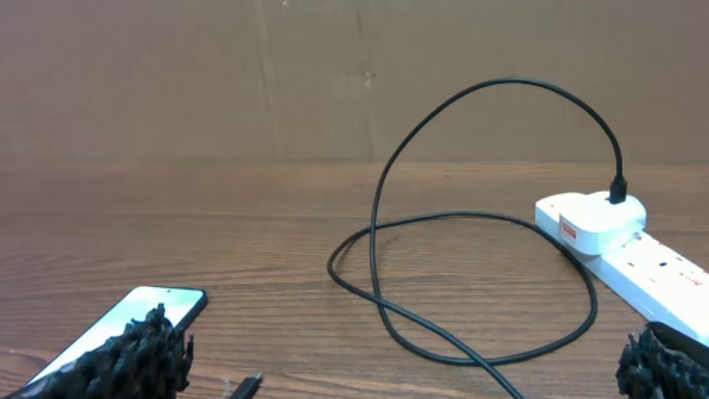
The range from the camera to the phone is 383mm.
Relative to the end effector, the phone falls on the left.
